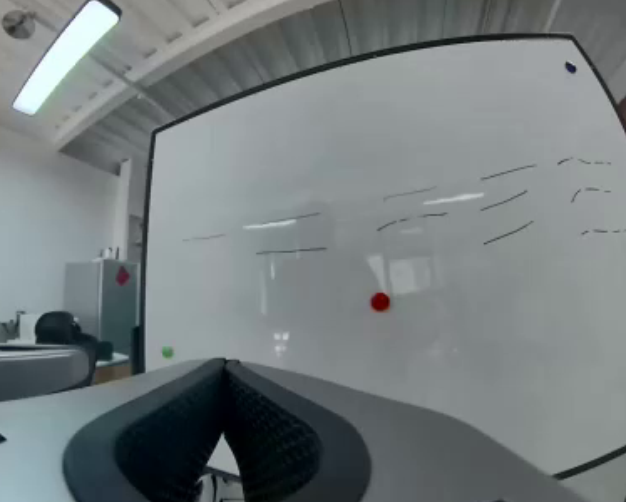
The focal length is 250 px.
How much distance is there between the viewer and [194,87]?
1.997 meters

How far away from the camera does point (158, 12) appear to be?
1141mm

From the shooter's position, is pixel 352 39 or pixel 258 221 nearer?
pixel 258 221

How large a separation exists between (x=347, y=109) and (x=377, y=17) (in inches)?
76.30

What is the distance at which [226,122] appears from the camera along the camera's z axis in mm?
636

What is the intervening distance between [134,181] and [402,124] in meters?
3.698

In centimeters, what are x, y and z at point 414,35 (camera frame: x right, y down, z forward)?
(104.7, -184.2, 188.4)

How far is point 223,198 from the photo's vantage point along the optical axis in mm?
606

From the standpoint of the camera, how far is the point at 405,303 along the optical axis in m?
0.506

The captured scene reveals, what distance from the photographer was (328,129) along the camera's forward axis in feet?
1.895

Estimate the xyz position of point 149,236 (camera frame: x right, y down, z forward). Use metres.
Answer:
(-0.474, -0.037, 0.637)

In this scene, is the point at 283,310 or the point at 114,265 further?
the point at 114,265

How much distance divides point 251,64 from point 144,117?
56.28 inches

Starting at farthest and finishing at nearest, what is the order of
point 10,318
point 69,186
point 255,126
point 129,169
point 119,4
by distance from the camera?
point 129,169, point 69,186, point 10,318, point 119,4, point 255,126

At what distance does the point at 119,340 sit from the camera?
216.6cm

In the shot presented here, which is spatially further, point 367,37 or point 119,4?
point 367,37

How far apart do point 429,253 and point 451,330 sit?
15.1 centimetres

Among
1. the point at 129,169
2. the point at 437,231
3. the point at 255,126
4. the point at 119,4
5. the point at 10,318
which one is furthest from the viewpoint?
the point at 129,169

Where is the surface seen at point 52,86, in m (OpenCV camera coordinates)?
(-1.767, -1.212, 0.945)

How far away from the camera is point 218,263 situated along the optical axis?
23.03 inches

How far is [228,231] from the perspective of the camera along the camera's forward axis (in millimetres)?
591

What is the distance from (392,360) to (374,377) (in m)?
0.048

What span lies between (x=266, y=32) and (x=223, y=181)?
1.862 metres
